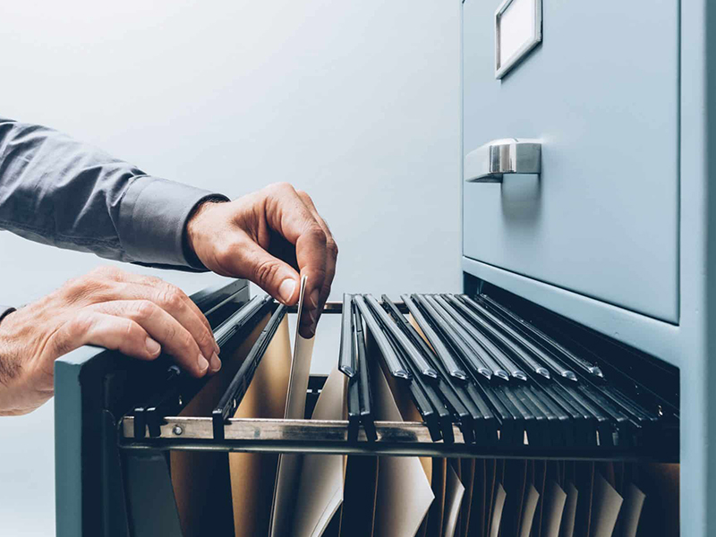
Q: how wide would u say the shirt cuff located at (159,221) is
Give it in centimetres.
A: 8
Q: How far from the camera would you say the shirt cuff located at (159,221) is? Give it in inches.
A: 26
